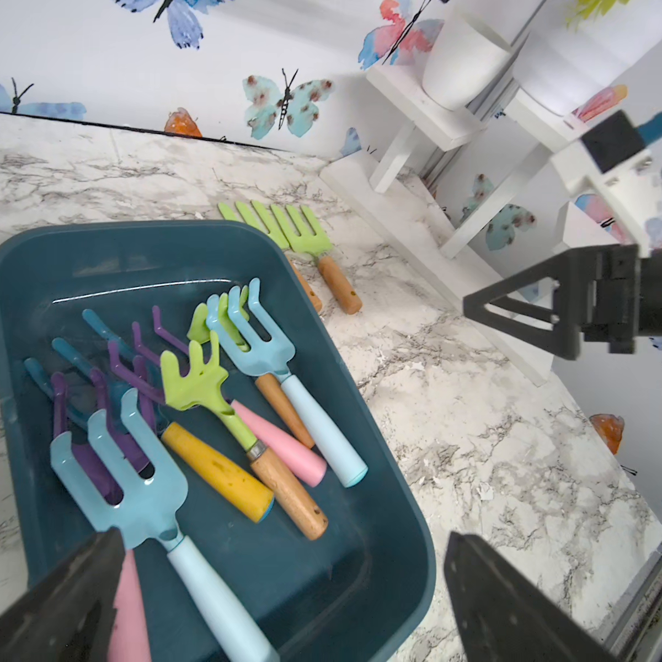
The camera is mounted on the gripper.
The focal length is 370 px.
Do we move right or left to line up with the dark teal storage box at pixel (337, 594)?
A) right B) left
A) right
Do we move right or left to line up with the pink handle at pixel (308, 465)?
A) left B) right
B) right
How far ahead of the fingertips is the pink handle at pixel (308, 465), measured along the gripper's pointing direction?
A) 0.04 m B) 0.08 m C) 0.18 m D) 0.40 m
C) 0.18 m
vertical offset, wrist-cam image, gripper line to the dark teal storage box at pixel (337, 594)
A) 0.22 m down B) 0.22 m up
A) 0.22 m down
